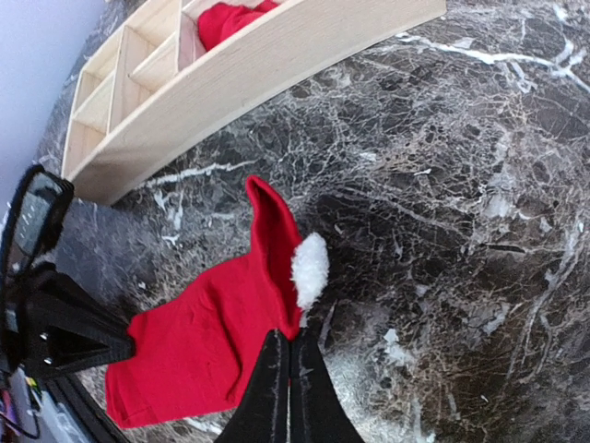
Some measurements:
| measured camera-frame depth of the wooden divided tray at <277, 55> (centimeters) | 16.2 |
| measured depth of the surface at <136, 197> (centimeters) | 24.2 |
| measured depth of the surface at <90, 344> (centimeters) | 18.7 |
